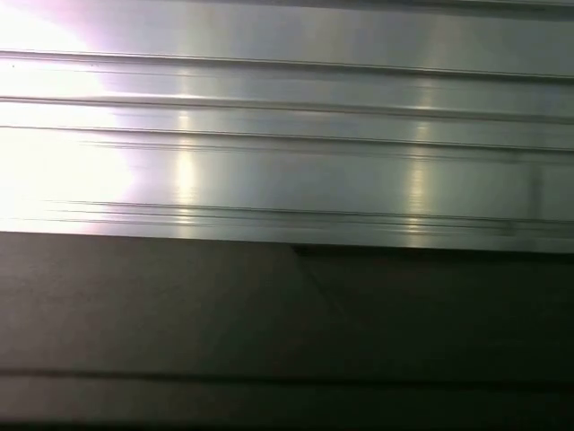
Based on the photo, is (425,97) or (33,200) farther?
(33,200)

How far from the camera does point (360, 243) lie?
0.754 ft

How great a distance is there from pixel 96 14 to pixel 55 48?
2.9cm

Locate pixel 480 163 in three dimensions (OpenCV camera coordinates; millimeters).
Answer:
(122, -36, 221)

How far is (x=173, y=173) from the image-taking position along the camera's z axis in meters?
0.218

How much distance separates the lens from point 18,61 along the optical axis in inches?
7.59

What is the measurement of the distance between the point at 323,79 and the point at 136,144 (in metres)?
0.116

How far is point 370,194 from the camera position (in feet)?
0.737

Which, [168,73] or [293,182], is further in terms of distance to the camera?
[293,182]

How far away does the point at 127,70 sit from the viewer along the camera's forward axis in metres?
0.193

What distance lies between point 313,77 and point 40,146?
17.0cm

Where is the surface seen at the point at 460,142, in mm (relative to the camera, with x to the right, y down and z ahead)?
(104, -46, 209)

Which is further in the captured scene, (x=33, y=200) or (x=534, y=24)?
(x=33, y=200)

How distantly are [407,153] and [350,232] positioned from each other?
0.060 m

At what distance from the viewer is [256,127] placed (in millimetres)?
203

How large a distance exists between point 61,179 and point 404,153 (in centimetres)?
21.3

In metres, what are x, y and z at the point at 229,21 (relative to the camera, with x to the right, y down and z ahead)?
(-0.031, -0.108, 0.192)

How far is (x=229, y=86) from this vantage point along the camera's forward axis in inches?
7.63

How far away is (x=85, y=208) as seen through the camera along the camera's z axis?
0.224 meters

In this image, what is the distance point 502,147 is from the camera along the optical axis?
0.700 feet

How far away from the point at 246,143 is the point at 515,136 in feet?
0.521
